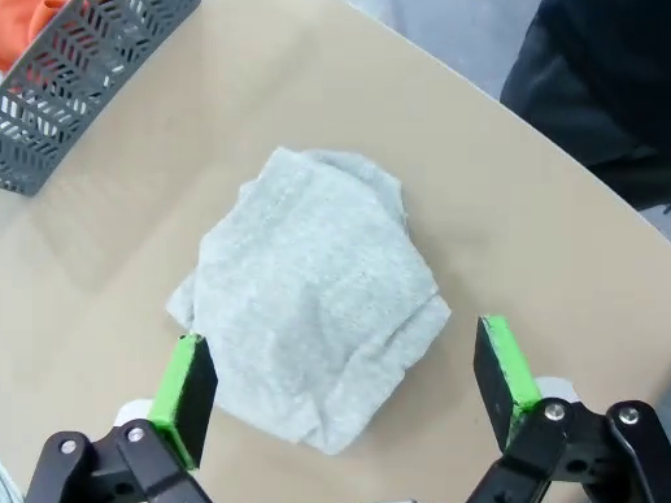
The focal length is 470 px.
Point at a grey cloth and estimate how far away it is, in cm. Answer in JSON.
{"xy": [310, 295], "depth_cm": 29.8}
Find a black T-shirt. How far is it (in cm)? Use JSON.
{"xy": [659, 7], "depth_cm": 30.5}
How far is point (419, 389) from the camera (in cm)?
32.9
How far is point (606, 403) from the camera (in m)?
0.310
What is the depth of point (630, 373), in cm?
31.2
